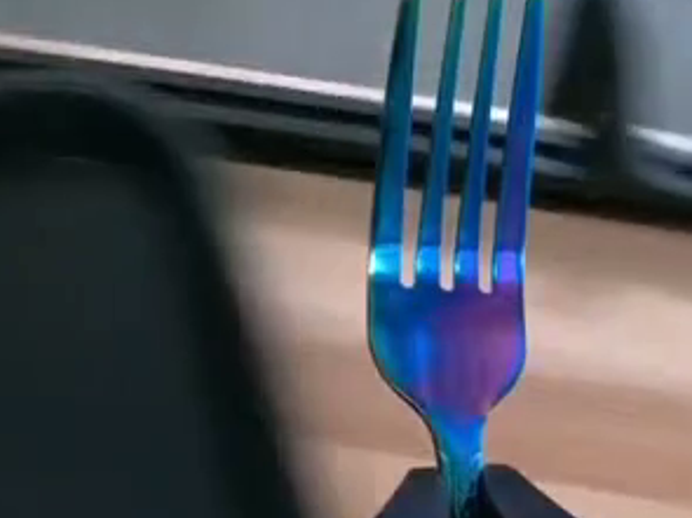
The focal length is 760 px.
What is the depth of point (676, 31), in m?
1.36
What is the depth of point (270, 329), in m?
0.22
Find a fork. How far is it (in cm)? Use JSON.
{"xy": [446, 324], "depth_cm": 10.9}
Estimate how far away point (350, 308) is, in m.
0.25
